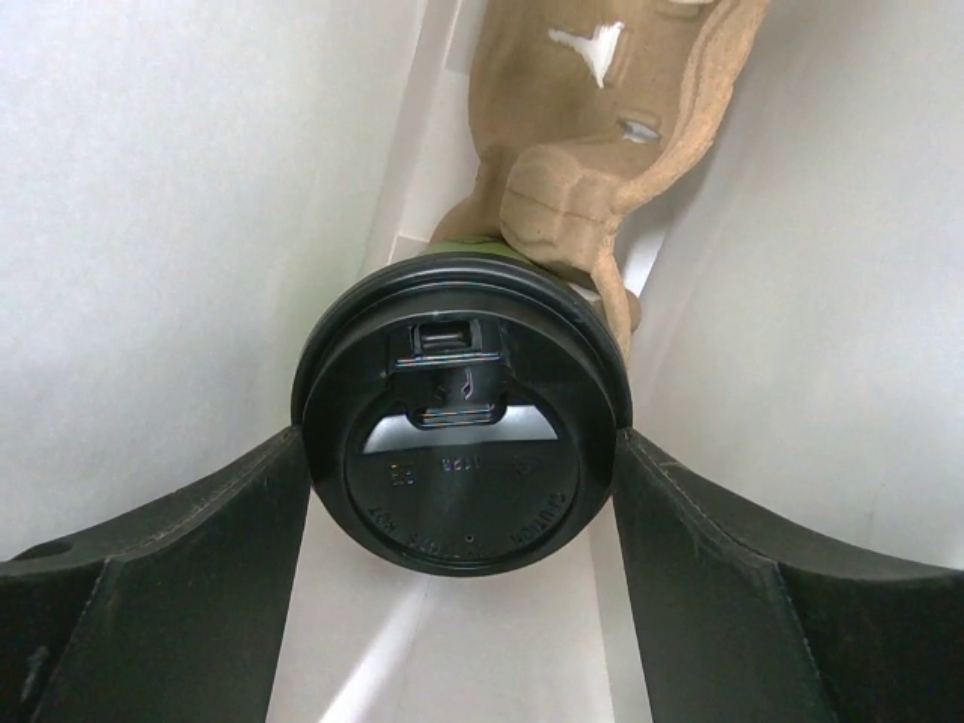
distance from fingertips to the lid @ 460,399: 1.8 centimetres
